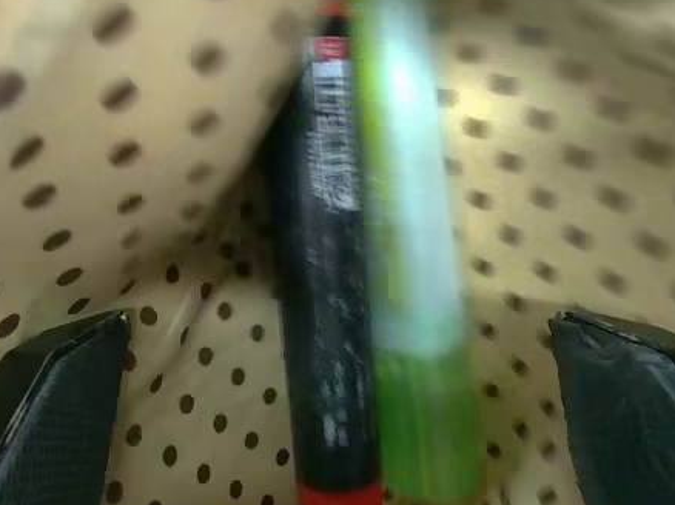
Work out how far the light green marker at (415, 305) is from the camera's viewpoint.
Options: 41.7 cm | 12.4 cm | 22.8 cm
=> 12.4 cm
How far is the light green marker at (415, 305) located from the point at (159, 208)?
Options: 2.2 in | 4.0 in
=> 2.2 in
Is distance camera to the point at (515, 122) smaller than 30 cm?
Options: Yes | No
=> Yes
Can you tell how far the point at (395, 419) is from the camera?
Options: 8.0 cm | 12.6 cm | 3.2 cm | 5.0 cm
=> 12.6 cm
